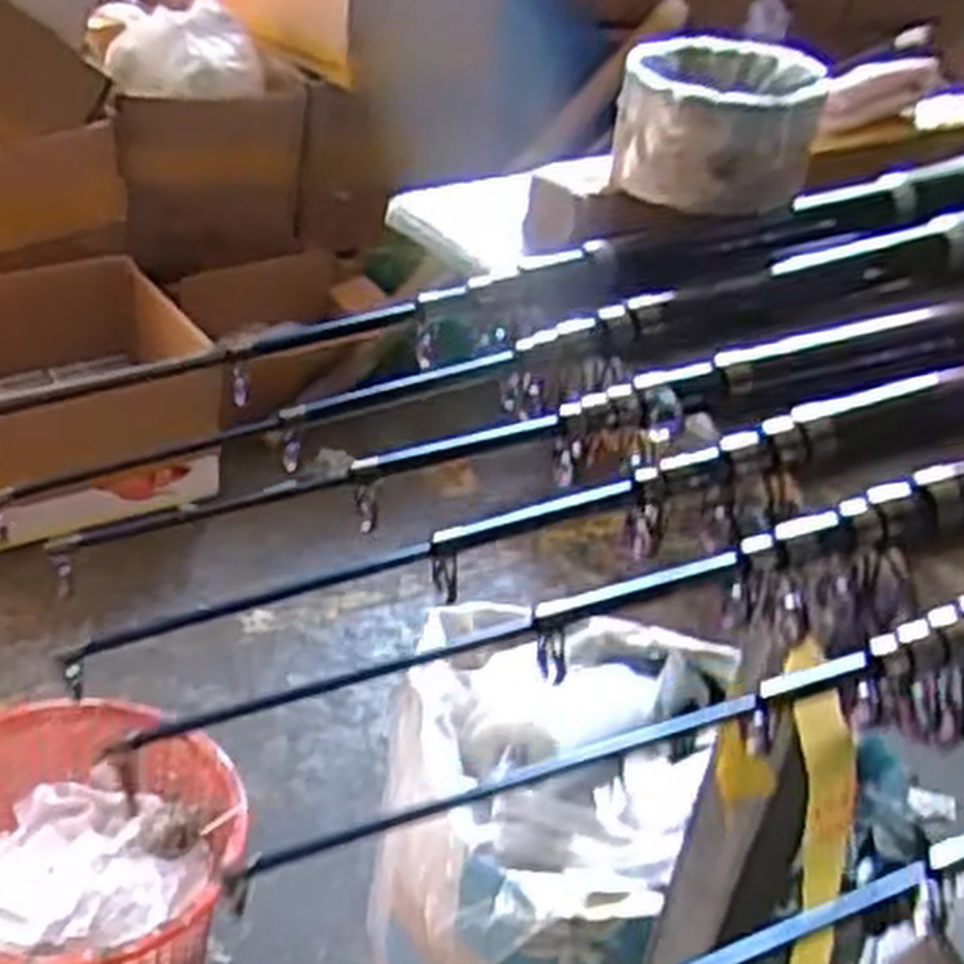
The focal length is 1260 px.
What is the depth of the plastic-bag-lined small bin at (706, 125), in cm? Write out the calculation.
Edges: (614, 123), (820, 123)
Physical size: about 9.1 cm
Size in pixels = 820 - 614 = 206 px
Distance = focal length * physical size / size in pixels = 1260 * 9.1 / 206 = 55.7 cm
